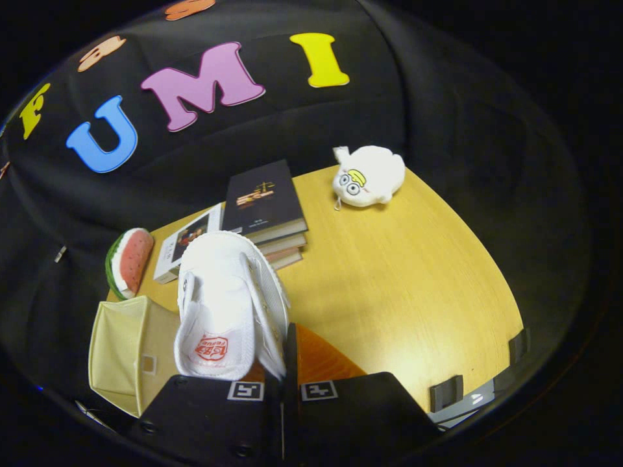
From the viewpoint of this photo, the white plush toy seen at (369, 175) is 47 cm away.
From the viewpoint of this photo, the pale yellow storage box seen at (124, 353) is 25 cm away.
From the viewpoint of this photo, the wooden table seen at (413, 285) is 35 cm away.
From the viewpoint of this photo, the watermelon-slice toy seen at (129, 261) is 48 cm away.
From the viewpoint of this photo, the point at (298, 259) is 45 cm away.
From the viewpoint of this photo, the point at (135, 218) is 70 cm away.
